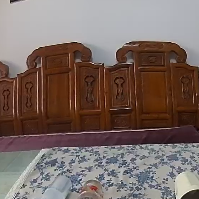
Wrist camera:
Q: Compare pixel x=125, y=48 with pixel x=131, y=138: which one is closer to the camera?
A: Pixel x=131, y=138, by the look of it.
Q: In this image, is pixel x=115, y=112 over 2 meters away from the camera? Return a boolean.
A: False
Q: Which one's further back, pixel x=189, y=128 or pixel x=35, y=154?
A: Pixel x=189, y=128, by depth.
